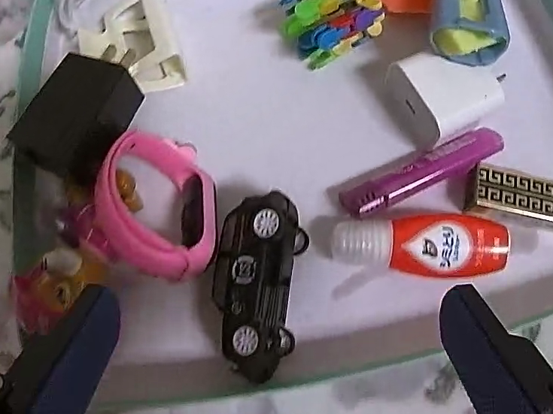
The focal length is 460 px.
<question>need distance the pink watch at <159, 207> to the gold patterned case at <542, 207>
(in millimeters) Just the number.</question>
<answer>177</answer>
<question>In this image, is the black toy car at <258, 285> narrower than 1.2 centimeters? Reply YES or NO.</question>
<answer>NO</answer>
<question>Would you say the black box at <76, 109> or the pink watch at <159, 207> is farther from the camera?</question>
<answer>pink watch</answer>
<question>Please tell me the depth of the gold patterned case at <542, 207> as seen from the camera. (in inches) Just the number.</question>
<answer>7.3</answer>
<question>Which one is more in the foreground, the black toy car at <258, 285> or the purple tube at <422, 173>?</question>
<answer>black toy car</answer>
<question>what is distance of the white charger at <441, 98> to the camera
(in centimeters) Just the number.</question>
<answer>19.3</answer>
